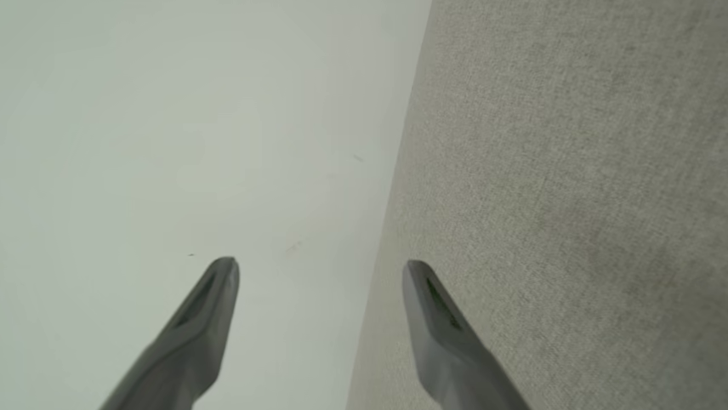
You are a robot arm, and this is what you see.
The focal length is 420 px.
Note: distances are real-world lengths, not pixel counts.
distance the spot at pixel <397, 7> and the spot at pixel <451, 38>
0.279 m
What is the depth value of the spot at pixel <303, 192>?
0.631 m
In the actual world, the spot at pixel <87, 262> is how far from the spot at pixel <303, 192>?
0.367 m
What's the depth to the spot at pixel <87, 262>?
0.626 m
Seen from the camera, which is farther off, the spot at pixel <397, 7> or the spot at pixel <674, 56>?
The spot at pixel <397, 7>
Taking depth into account, what's the distance between the spot at pixel <525, 86> and the spot at pixel <133, 165>?
0.555 m
